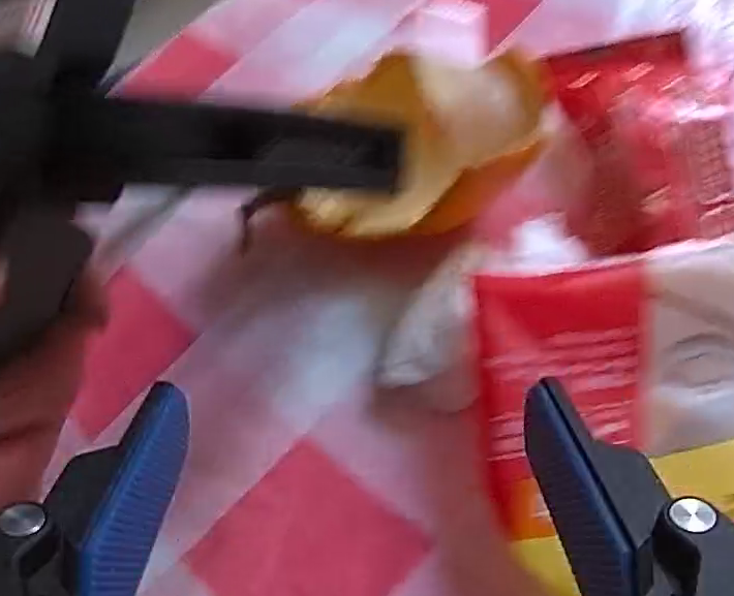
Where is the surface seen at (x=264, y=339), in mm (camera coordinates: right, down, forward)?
(-35, 14, 217)

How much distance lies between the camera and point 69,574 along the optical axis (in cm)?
7.3

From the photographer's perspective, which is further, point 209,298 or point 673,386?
point 209,298

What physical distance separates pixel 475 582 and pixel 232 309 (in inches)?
4.94

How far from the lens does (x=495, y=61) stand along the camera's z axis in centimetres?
21.1

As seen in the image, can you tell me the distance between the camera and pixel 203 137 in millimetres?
122

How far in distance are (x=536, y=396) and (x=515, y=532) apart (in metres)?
0.052

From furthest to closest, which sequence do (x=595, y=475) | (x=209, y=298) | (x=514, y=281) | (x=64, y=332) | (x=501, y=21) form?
1. (x=501, y=21)
2. (x=209, y=298)
3. (x=514, y=281)
4. (x=64, y=332)
5. (x=595, y=475)

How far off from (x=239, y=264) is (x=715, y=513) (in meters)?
0.191

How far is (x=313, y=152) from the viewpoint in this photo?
142mm

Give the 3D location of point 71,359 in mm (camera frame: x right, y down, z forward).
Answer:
(-71, 16, 142)

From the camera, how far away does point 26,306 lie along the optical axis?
13.2 centimetres

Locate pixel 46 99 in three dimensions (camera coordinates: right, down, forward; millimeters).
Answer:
(-58, -34, 99)

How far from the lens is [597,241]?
197mm

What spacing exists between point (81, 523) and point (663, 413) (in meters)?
0.142

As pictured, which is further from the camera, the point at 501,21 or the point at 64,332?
the point at 501,21

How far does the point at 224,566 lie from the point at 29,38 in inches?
5.98

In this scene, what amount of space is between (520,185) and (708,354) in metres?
0.096

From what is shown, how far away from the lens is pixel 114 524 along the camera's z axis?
3.35 inches

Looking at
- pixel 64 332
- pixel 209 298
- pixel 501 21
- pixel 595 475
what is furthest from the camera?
pixel 501 21

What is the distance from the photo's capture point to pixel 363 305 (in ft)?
0.708

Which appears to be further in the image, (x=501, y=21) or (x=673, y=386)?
(x=501, y=21)

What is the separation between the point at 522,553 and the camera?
0.484 feet
